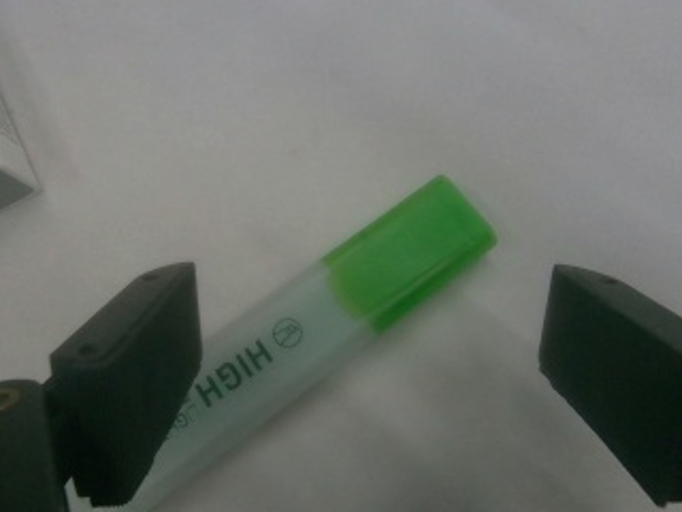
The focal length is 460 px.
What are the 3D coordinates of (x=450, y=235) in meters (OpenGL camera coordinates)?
(0.027, 0.005, -0.116)

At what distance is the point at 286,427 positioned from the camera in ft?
0.39

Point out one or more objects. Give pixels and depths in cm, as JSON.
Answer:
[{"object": "highlighter", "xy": [322, 321], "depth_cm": 11.1}]

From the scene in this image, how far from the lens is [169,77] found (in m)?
0.15

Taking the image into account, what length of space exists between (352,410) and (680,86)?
0.442 feet

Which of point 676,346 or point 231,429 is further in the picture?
point 231,429

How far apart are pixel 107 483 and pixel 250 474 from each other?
59 millimetres

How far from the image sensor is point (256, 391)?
0.11m

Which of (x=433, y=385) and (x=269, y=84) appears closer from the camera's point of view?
(x=433, y=385)

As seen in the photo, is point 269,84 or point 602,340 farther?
point 269,84

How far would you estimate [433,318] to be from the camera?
125 mm

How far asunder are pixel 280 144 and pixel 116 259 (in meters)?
0.06

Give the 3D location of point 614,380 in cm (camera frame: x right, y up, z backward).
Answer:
(4.4, -2.0, -7.5)

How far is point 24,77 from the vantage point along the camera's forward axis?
14.9 centimetres

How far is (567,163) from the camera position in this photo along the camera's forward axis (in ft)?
0.44

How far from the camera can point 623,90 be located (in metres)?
0.14

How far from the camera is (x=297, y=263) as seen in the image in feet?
0.43

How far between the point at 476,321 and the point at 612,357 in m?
0.05
